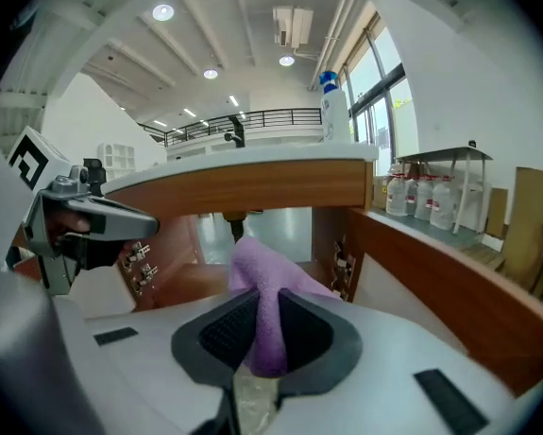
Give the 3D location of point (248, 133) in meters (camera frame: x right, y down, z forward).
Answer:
(-0.979, -3.620, 5.634)

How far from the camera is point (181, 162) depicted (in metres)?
0.21

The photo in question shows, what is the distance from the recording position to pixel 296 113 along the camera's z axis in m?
5.37

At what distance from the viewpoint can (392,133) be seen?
2.21 metres

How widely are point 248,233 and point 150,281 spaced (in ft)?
3.18

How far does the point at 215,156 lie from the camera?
0.20 m

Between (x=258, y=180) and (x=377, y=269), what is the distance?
20.7 centimetres

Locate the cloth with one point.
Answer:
(263, 283)

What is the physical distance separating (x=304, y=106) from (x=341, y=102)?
275.39 inches

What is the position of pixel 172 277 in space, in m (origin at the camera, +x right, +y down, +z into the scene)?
(-0.368, 0.221, 0.442)

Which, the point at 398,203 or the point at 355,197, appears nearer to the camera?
the point at 355,197

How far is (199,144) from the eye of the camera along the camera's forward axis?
18.969ft

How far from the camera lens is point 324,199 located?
0.691 feet

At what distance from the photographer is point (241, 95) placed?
5543 mm

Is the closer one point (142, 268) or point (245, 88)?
point (142, 268)

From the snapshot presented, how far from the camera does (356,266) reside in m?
0.20

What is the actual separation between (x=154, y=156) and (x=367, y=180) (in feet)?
18.87
